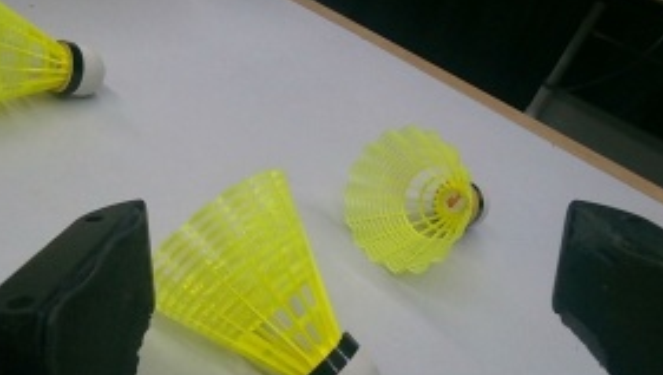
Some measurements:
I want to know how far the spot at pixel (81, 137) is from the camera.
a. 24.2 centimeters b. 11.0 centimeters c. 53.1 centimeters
a
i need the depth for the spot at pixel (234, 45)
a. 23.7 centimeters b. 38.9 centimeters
b
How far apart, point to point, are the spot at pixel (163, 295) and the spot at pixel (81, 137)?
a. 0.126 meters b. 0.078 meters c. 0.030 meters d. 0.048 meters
a
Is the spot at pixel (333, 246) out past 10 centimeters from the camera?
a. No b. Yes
b
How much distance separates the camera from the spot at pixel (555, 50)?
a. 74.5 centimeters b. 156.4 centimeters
b
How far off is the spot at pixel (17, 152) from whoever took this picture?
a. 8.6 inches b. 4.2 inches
a
